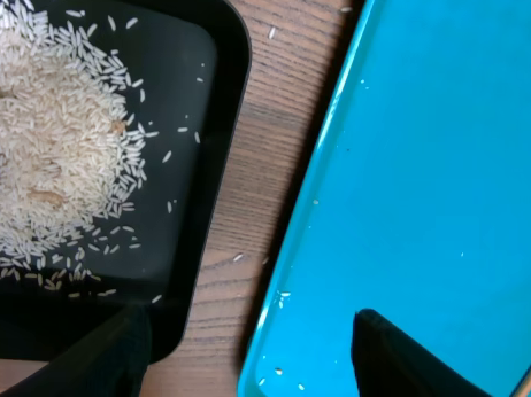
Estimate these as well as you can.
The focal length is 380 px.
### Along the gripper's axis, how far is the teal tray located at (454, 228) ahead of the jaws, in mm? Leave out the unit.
146

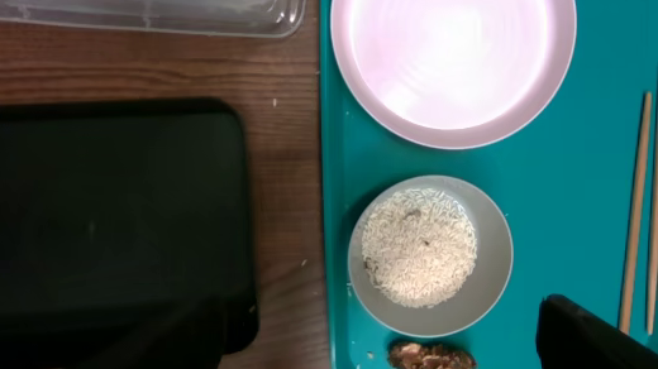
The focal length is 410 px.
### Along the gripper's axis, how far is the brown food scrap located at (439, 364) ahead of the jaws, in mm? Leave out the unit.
156

